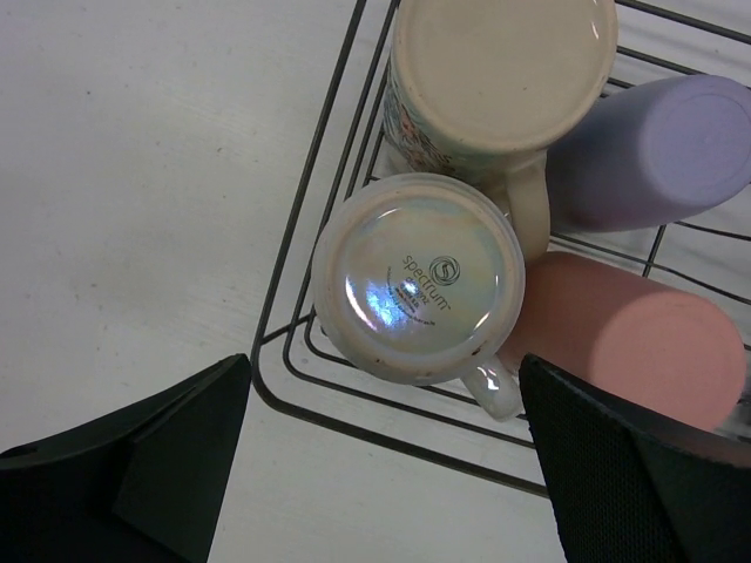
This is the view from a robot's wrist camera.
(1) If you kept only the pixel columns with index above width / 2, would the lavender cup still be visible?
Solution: yes
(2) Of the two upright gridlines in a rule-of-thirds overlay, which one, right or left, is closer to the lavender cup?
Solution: right
